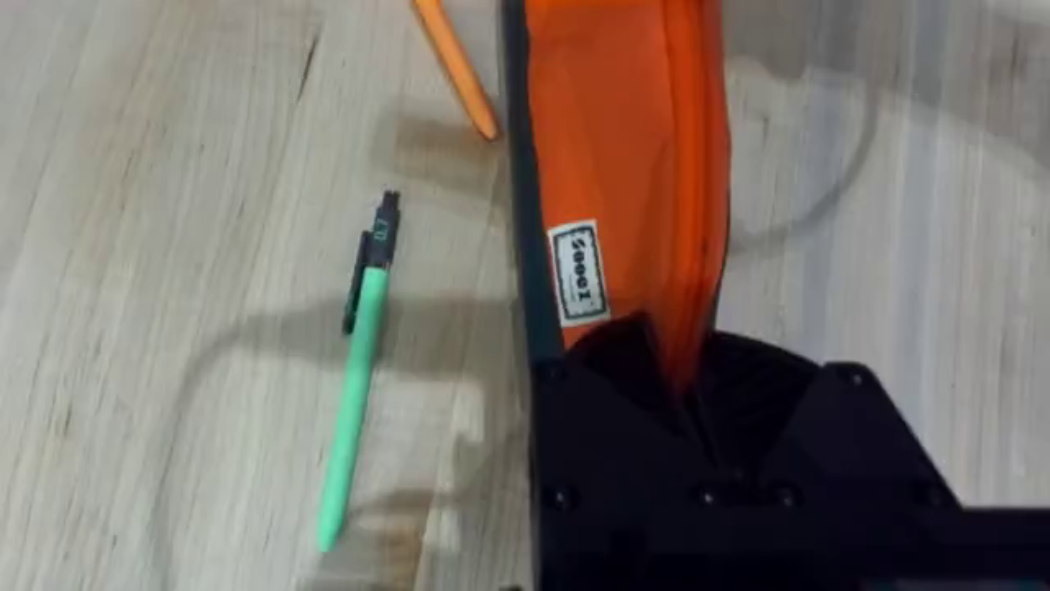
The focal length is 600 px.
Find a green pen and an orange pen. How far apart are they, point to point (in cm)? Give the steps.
Green pen: at (363, 317), depth ≈ 24.4 cm
Orange pen: at (468, 74), depth ≈ 26.2 cm
Difference across the image ≈ 11.4 cm
Depth difference = 26.2 - 24.4 = 1.8 cm
Distance = √(difference across the image² + depth difference²) = √(11.4² + 1.8²) = 11.5 cm
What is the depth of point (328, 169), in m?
0.26
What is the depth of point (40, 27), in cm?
25.3
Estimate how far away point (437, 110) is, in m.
0.27
